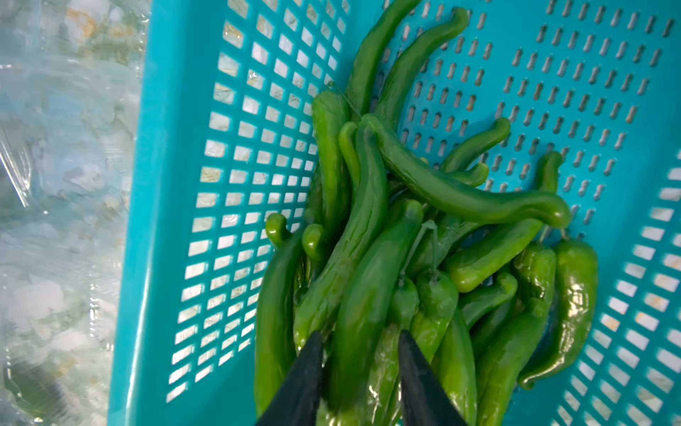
The gap from the gripper tips to the teal basket at pixel (165,185) is around 3.5 inches.
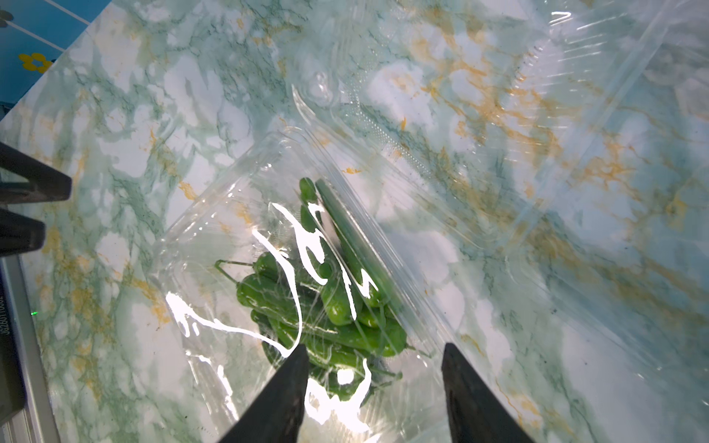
The gap from the gripper tips to the peppers at pixel (338,303) is around 2.2 inches.
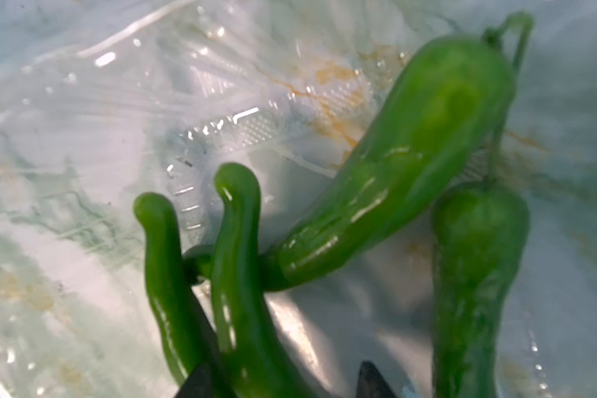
The gap from the gripper tips to the plump pepper at pixel (420,139) is around 2.8 inches.
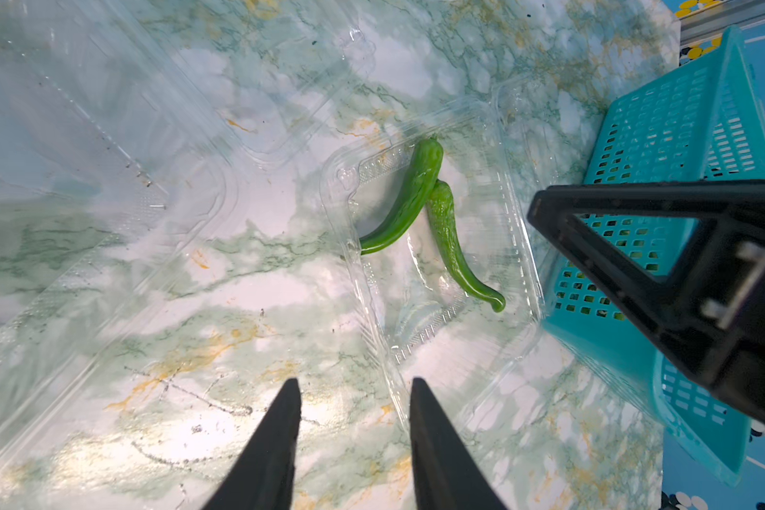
The gap from the gripper tips to the teal basket at pixel (671,141) is around 14.4 inches.
